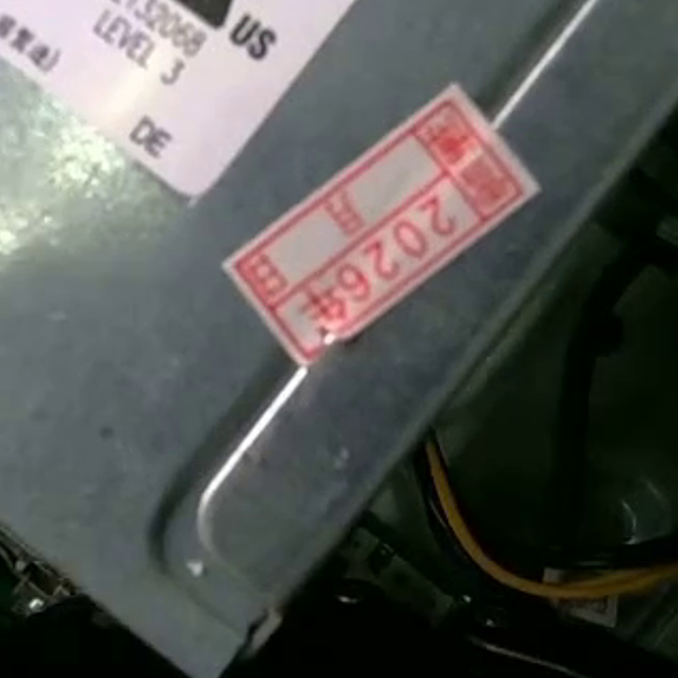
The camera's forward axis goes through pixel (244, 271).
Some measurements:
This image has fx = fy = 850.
Roughly where is the red stamped sticker relative to the camera, in inches? Use x right, y down, z forward for the axes and give x, y, z.
[0.4, -0.2, 1.7]
